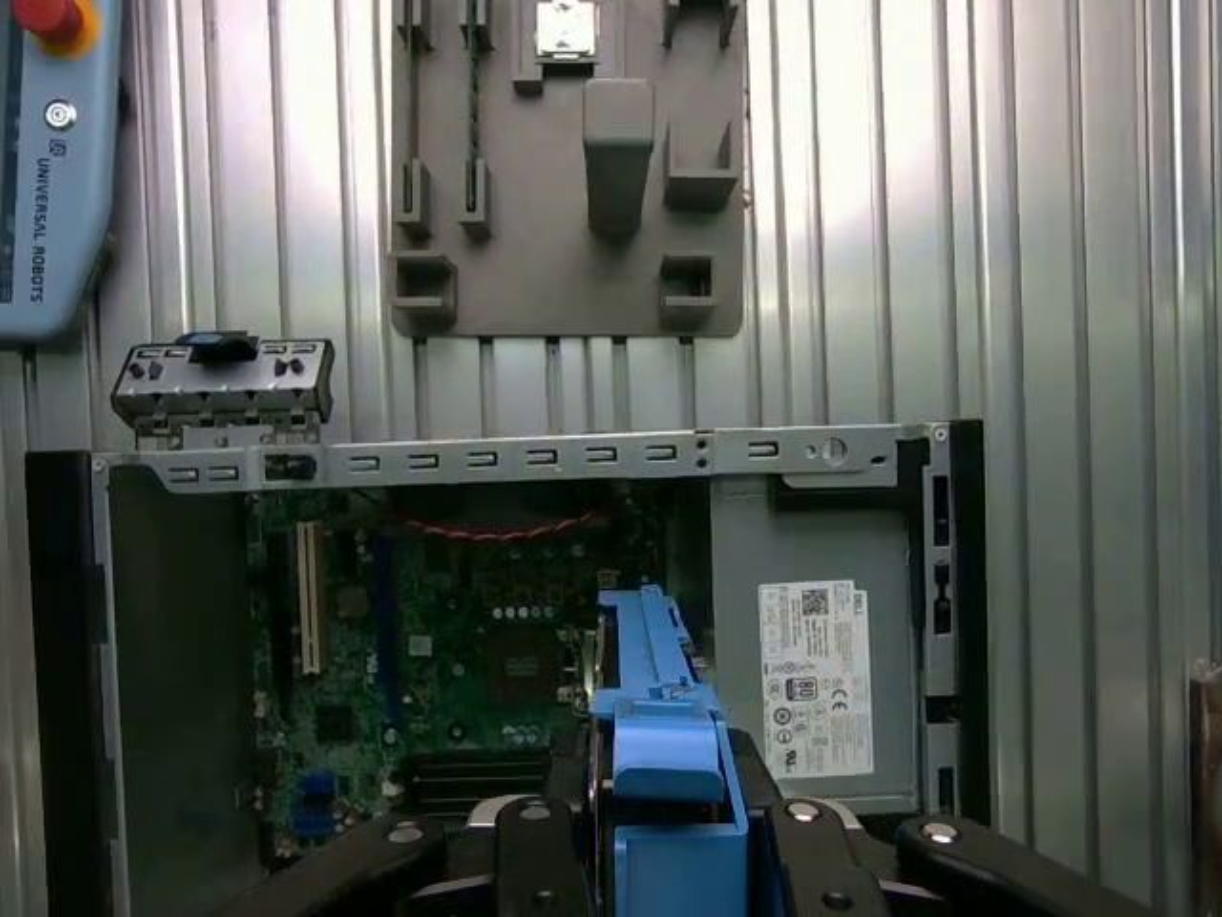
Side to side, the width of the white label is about four centimetres.
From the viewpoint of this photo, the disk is fourteen centimetres away.
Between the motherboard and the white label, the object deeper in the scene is the motherboard.
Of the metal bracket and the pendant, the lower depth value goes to the metal bracket.
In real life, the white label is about eight centimetres long.
